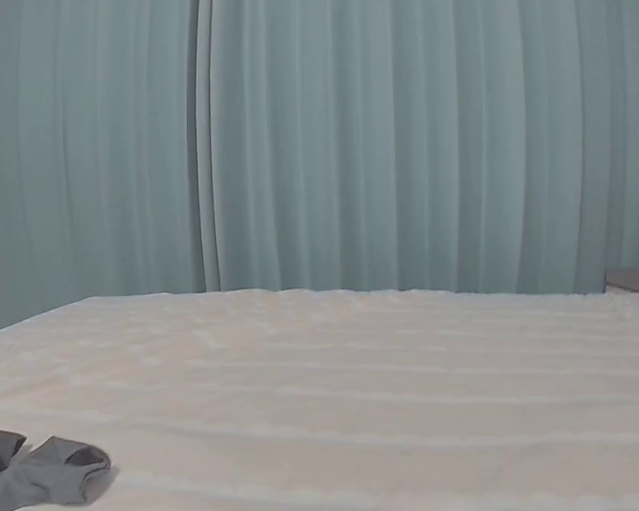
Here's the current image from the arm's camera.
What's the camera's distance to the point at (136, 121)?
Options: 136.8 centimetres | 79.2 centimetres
136.8 centimetres
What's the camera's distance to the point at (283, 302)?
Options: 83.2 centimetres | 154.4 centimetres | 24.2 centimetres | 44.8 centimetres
83.2 centimetres
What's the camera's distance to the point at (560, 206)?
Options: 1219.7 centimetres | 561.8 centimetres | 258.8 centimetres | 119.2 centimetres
119.2 centimetres
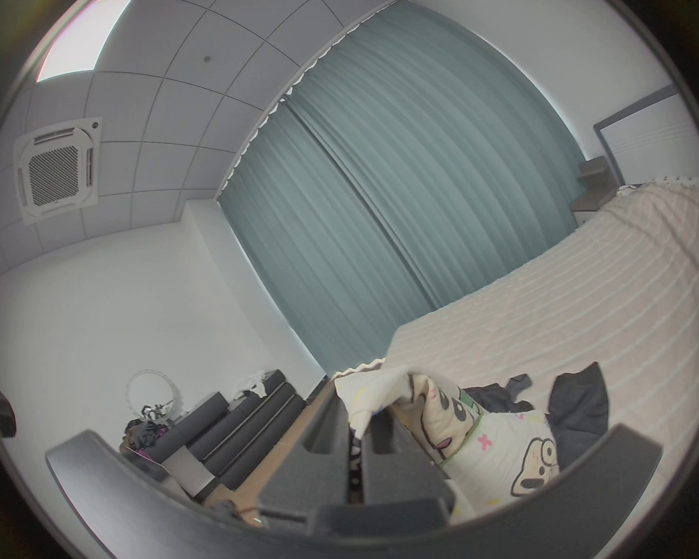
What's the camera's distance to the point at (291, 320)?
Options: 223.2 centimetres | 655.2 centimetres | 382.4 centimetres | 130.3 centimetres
223.2 centimetres
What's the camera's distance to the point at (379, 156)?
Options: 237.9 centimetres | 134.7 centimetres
134.7 centimetres
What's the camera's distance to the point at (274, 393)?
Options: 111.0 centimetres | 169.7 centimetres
169.7 centimetres
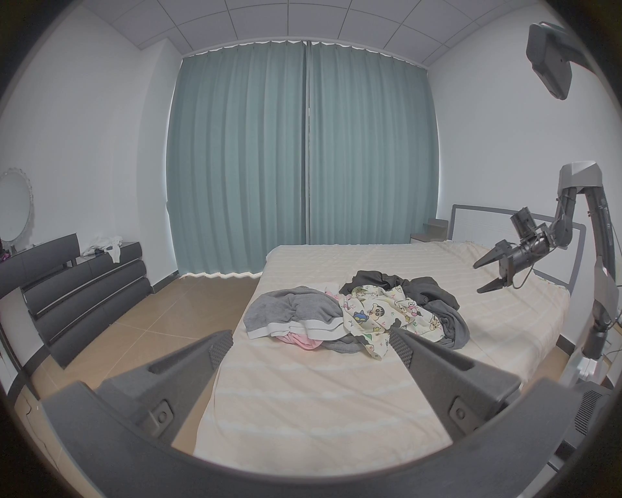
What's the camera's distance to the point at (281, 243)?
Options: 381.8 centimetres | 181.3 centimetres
181.3 centimetres
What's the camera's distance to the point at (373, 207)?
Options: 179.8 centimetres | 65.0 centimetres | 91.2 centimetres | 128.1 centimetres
179.8 centimetres
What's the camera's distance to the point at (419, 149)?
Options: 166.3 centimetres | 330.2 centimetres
166.3 centimetres
